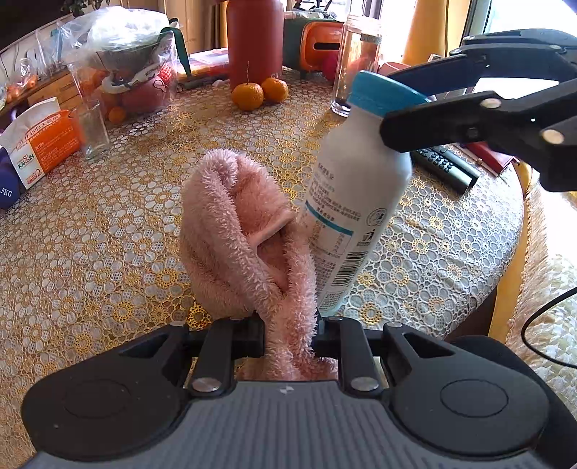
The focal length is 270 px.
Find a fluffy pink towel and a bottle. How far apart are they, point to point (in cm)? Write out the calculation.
Fluffy pink towel: at (245, 254), depth ≈ 10.9 cm
Bottle: at (359, 179), depth ≈ 11.3 cm
Difference in the image plane ≈ 5.8 cm
Depth difference = 11.3 - 10.9 = 0.4 cm
Straight-line distance = sqrt(difference in the image plane^2 + depth difference^2) = sqrt(5.8^2 + 0.4^2) = 5.8 cm
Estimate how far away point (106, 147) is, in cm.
32.6
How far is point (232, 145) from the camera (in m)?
0.335
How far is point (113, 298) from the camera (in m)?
0.193
